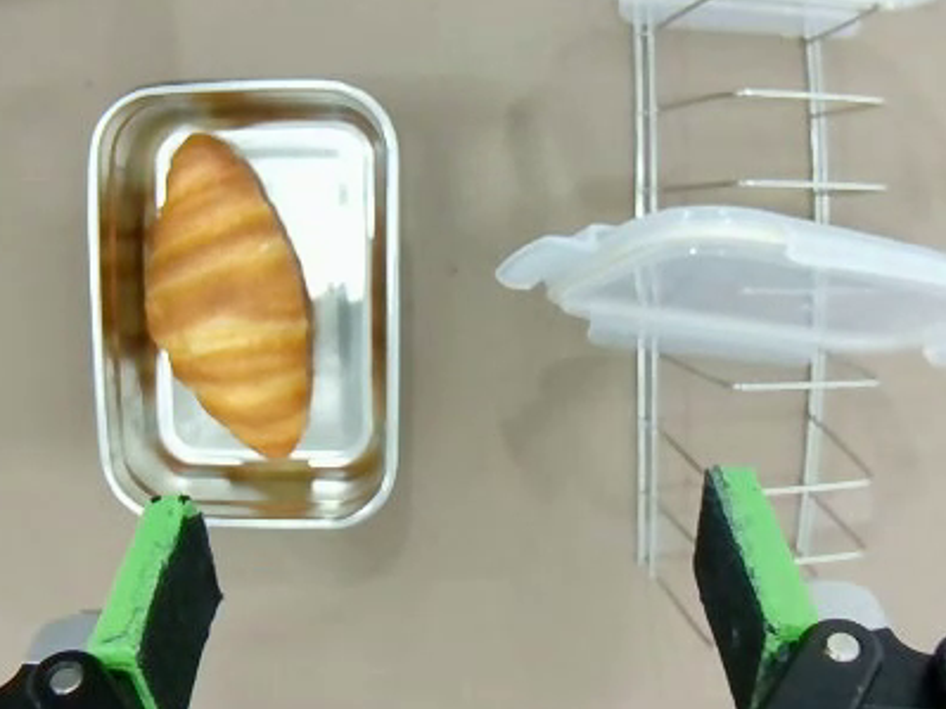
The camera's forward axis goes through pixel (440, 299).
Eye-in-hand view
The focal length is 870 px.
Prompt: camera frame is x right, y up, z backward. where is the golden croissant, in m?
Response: (-0.088, 0.006, -0.349)

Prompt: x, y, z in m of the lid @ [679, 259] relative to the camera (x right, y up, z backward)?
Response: (0.071, 0.013, -0.252)

